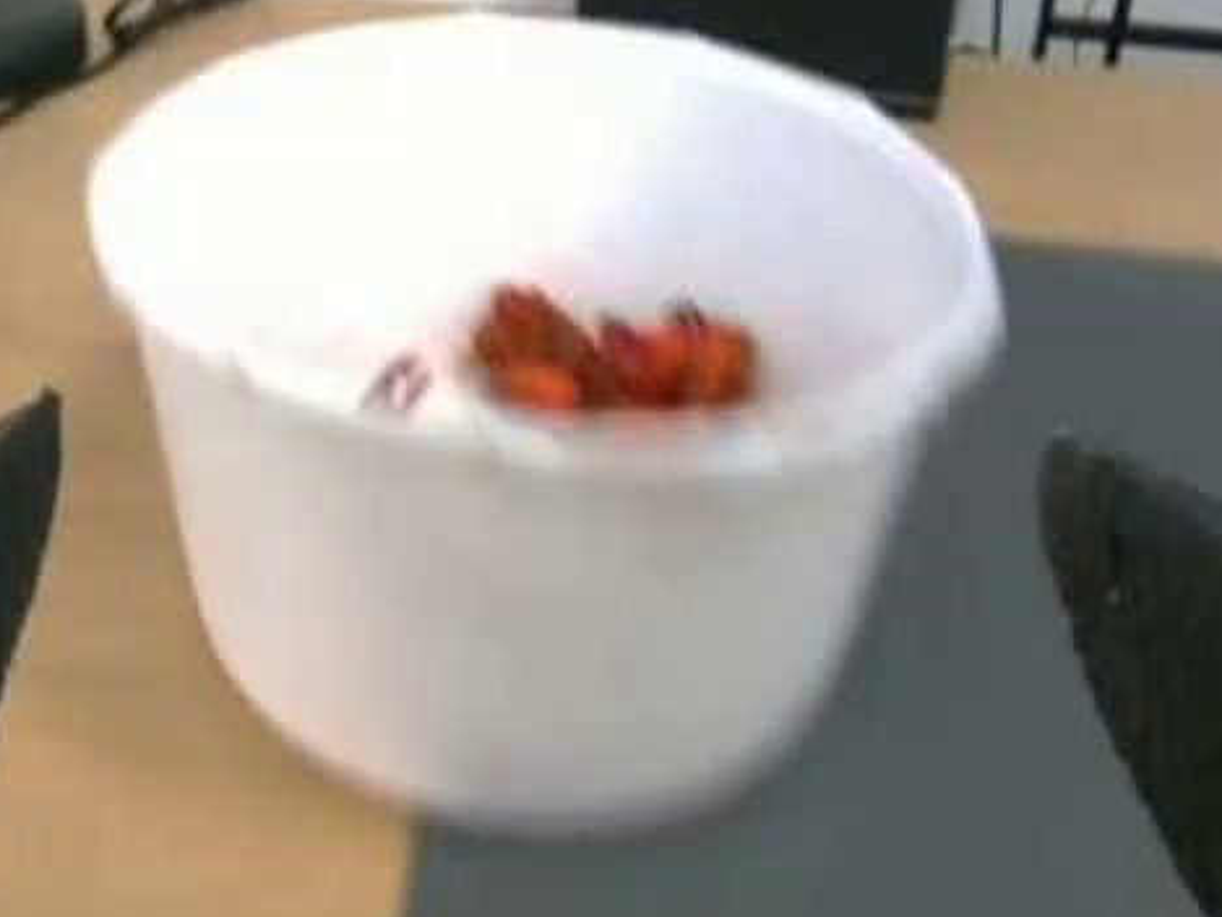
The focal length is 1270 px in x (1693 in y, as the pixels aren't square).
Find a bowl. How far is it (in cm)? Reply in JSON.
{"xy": [522, 623], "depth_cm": 27.6}
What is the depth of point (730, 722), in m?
0.307
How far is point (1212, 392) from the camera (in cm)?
47.6
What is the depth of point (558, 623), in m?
0.275
